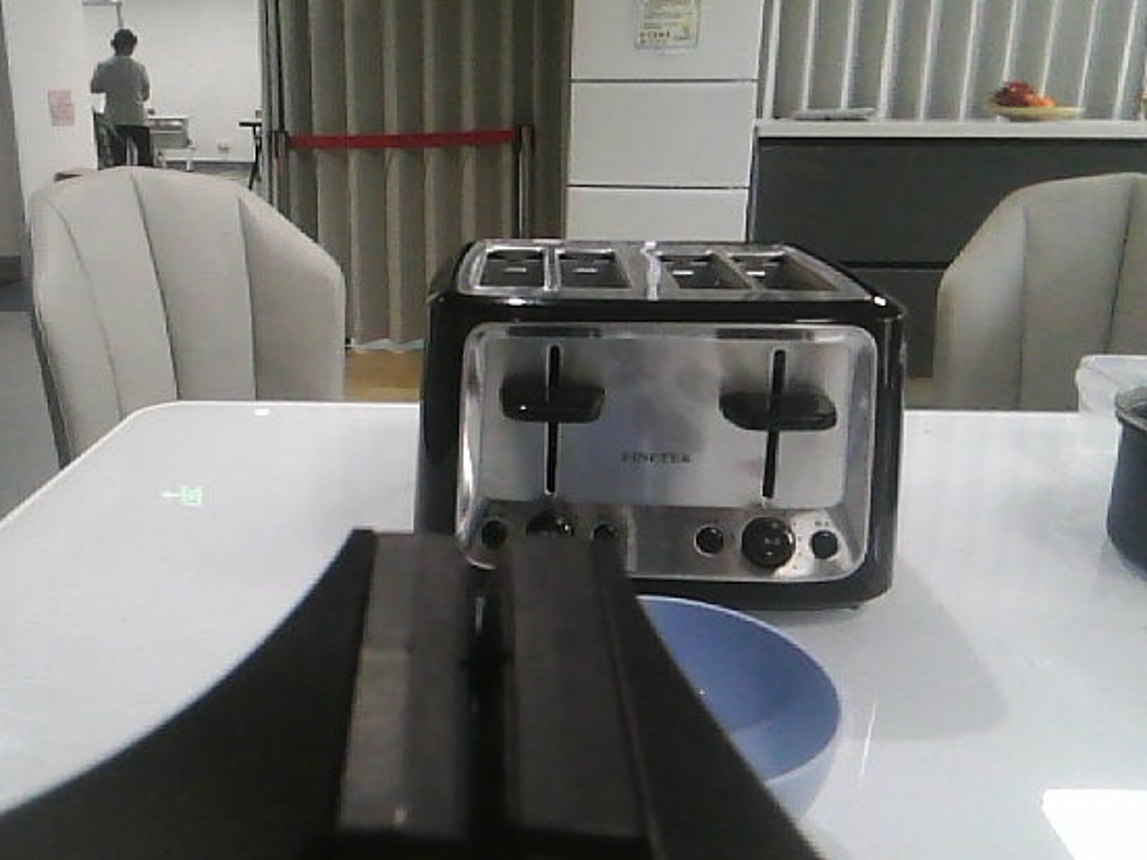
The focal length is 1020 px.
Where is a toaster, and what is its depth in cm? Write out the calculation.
Pixel: (686, 401)
Endpoints: (423, 406), (898, 434)
Size in pixels = sqrt((898 - 423)^2 + (434 - 406)^2) = 476 px
Physical size: about 24.9 cm
Depth = focal length * physical size / size in pixels = 1020 * 24.9 / 476 = 53.4 cm
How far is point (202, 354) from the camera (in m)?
1.617
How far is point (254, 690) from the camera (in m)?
0.082
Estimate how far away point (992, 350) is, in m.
1.638
